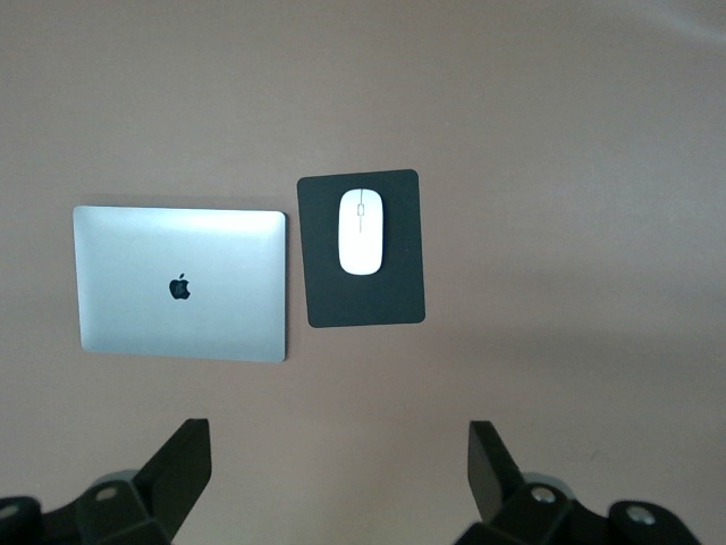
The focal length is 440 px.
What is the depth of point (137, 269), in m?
0.622
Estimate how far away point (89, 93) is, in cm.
60.2
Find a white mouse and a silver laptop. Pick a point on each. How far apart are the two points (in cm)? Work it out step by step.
White mouse: pixel (361, 204), depth ~ 58.0 cm
Silver laptop: pixel (177, 283), depth ~ 62.0 cm
Offset in the image plane ~ 28.0 cm
Depth offset = 62.0 - 58.0 = 4.0 cm
Distance = sqrt(offset in the image plane**2 + depth offset**2) = sqrt(28.0**2 + 4.0**2) = 28.3 cm
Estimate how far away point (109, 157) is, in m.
0.612
